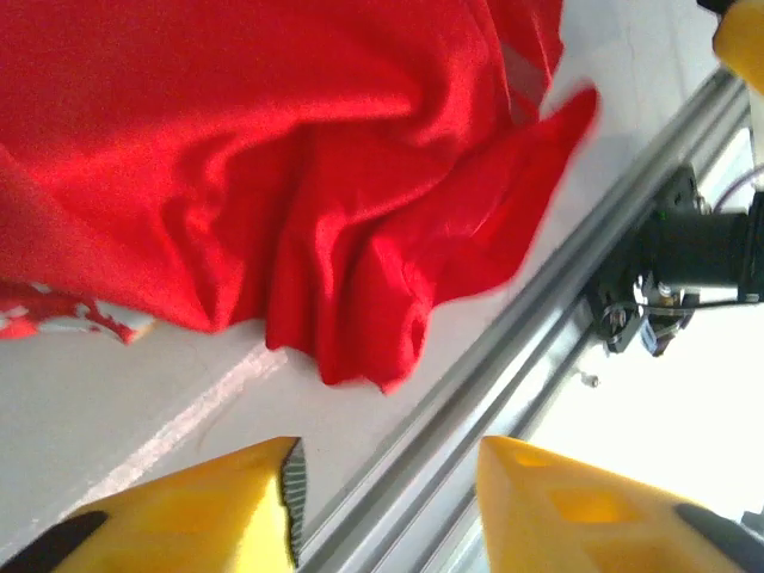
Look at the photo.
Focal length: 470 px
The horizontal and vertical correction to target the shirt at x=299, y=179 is 36 millimetres to the left and 29 millimetres up.
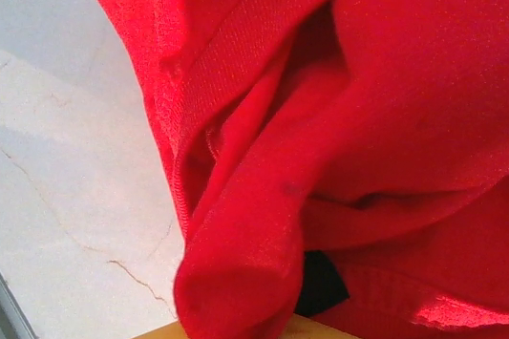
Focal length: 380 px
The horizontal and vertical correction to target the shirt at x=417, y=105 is 37 millimetres to the right and 52 millimetres up.
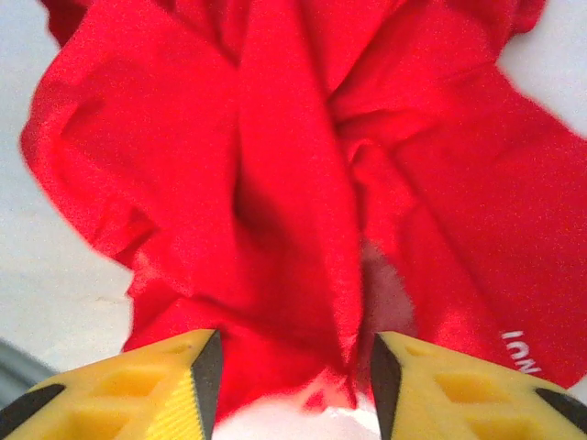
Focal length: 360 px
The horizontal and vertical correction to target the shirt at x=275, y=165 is 10 millimetres to the left and 16 millimetres up.
